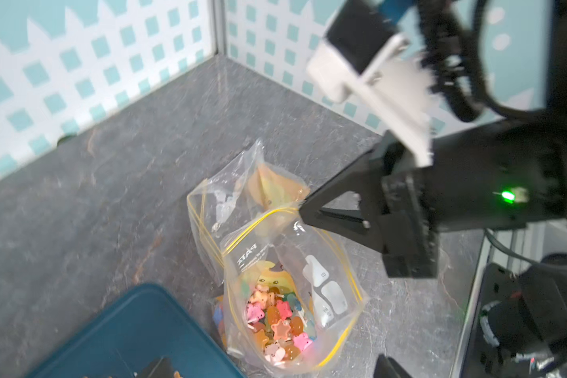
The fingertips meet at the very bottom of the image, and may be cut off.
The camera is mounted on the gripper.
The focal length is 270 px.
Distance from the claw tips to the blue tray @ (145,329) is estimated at 292 mm.
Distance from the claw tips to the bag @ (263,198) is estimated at 372 mm.
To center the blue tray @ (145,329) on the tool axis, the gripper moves 157 mm to the left and 171 mm down.
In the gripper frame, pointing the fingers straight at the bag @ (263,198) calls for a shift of 12 mm to the left and 83 mm down.
